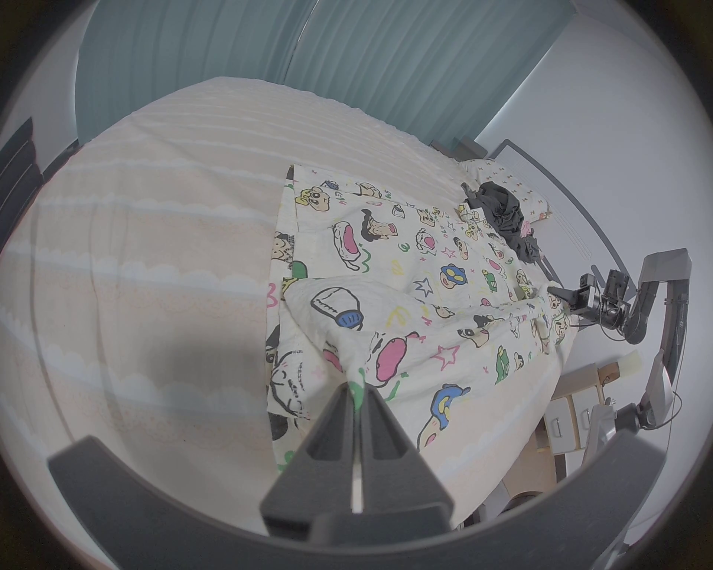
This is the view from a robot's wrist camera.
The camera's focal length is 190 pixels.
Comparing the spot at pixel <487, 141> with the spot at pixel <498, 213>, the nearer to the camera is the spot at pixel <498, 213>.
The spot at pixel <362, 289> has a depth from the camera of 127 mm.
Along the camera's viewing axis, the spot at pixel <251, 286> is 126 mm out.
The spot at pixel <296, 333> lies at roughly 107 mm from the camera.
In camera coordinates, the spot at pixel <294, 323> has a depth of 112 mm.
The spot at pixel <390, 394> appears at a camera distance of 98 mm.
